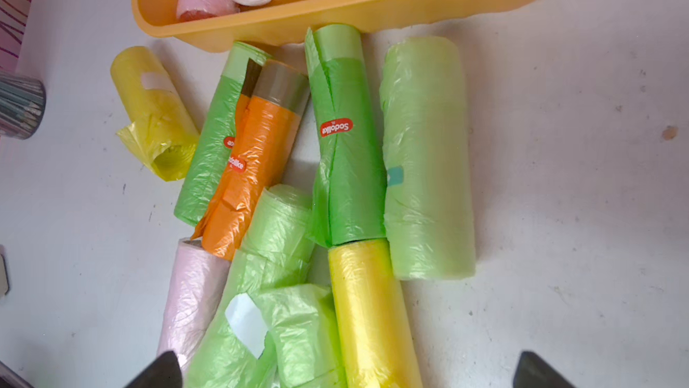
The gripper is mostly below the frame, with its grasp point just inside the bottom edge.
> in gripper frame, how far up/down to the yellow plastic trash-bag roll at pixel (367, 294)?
The up/down offset of the yellow plastic trash-bag roll at pixel (367, 294) from the tool axis, in the tool frame, is 7cm down.
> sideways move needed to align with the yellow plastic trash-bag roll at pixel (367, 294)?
About 1cm to the right.
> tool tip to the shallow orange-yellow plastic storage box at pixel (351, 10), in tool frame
You'd move 0cm to the right, 7cm up and 19cm forward.
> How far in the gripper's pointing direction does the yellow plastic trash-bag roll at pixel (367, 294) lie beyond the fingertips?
Around 10cm forward.
